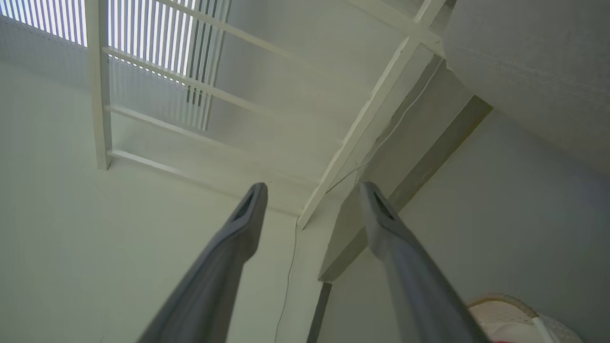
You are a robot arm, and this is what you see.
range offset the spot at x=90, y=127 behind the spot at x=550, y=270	51.4 centimetres
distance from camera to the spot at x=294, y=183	108.4 centimetres
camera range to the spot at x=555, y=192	40.0 centimetres
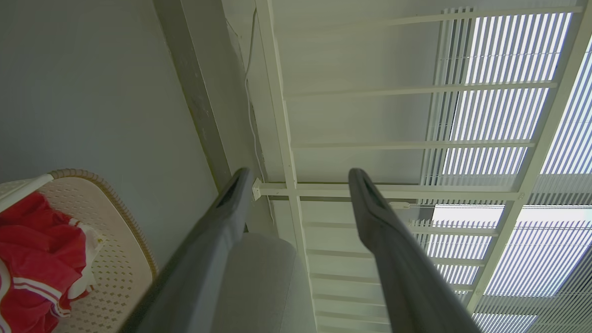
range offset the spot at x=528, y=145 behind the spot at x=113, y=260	34.3 centimetres
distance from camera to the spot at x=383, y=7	78.6 centimetres
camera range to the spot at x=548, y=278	118.8 centimetres
